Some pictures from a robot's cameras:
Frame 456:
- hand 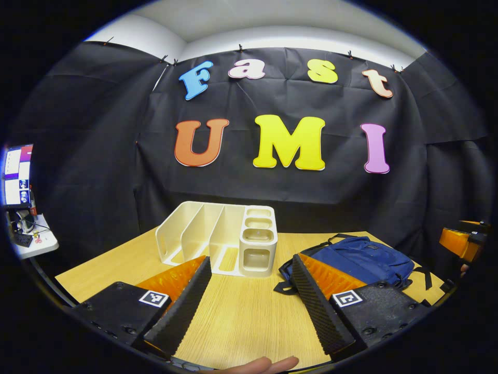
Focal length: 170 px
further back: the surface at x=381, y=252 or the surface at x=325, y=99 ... the surface at x=325, y=99
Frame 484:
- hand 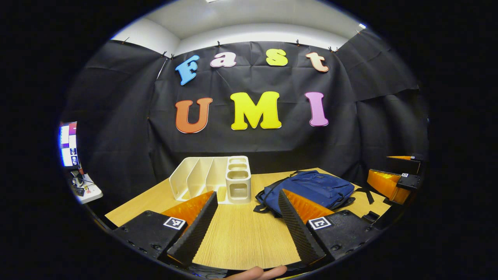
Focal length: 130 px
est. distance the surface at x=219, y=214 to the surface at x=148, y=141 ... 87.3 centimeters
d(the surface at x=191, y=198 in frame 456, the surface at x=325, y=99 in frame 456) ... 91.4 centimeters
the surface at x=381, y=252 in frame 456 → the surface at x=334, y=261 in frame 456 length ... 16.3 centimeters
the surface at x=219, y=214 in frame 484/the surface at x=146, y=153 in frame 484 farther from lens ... the surface at x=146, y=153 in frame 484
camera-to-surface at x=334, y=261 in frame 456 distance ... 34.7 centimeters
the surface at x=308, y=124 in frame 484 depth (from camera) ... 75.9 centimeters
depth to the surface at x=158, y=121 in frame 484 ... 79.0 centimeters
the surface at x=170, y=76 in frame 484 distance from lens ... 80.8 centimeters
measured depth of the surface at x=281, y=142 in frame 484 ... 80.3 centimeters
